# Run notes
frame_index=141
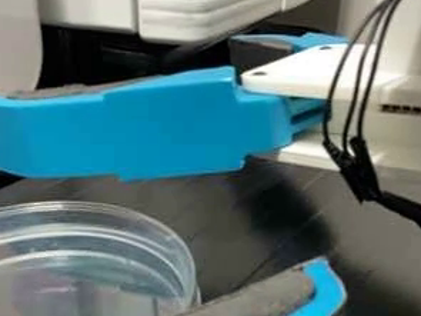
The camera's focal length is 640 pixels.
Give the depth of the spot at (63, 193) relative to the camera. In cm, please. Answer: 27.4 cm
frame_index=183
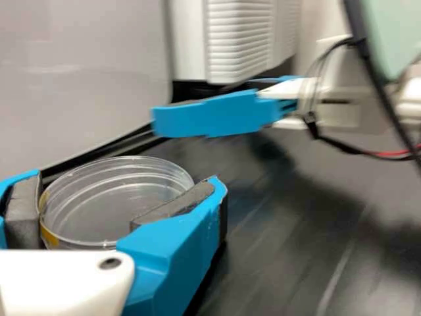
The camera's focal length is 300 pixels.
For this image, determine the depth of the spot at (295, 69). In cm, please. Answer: 65.1 cm
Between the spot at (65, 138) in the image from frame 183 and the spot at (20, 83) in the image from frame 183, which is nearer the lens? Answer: the spot at (20, 83) in the image from frame 183
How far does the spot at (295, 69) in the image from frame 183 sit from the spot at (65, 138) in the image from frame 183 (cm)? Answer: 53.0 cm
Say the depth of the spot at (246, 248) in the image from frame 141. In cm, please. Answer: 23.6 cm
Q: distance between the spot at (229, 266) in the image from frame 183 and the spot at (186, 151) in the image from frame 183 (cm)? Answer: 15.3 cm
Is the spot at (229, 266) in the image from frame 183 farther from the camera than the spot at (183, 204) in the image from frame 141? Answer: no
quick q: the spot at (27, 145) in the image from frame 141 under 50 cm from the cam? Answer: yes
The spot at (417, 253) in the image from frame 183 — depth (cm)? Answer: 15.9 cm
